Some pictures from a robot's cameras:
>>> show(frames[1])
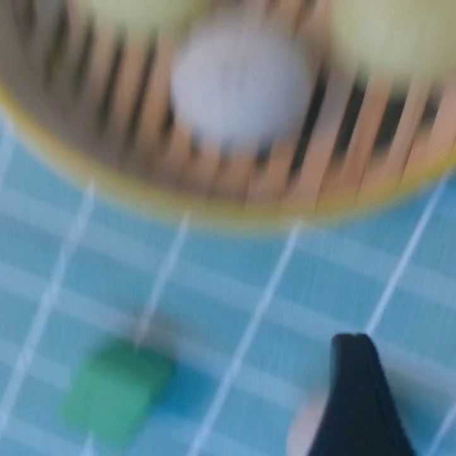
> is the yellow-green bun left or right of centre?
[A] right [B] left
[A]
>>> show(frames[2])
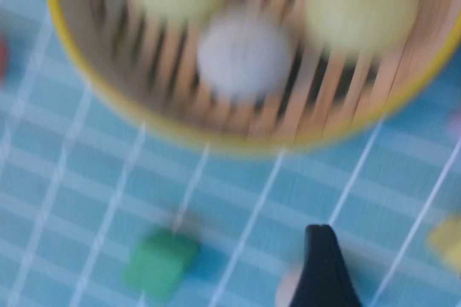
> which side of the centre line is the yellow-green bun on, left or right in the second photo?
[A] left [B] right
[B]
